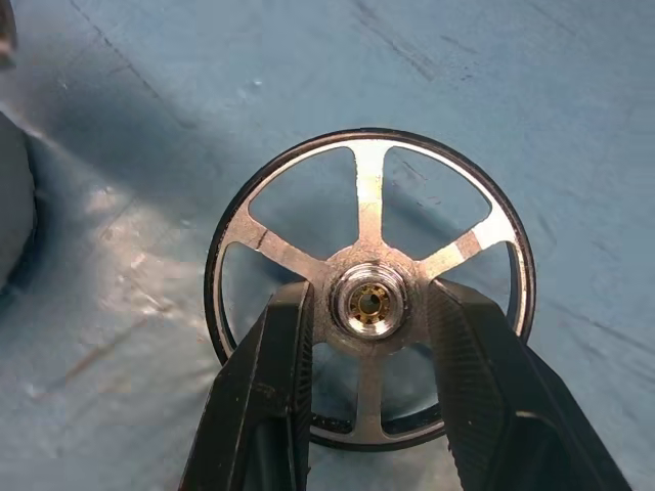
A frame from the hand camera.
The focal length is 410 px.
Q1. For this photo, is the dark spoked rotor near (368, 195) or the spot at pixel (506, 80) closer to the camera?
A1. dark spoked rotor near (368, 195)

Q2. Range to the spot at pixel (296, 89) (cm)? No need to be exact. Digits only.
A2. 16

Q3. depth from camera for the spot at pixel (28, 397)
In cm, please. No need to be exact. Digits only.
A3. 12

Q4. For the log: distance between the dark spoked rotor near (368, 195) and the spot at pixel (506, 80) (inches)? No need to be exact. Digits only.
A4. 4

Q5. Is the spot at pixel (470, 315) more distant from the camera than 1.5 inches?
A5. Yes

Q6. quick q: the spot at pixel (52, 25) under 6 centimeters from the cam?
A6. No

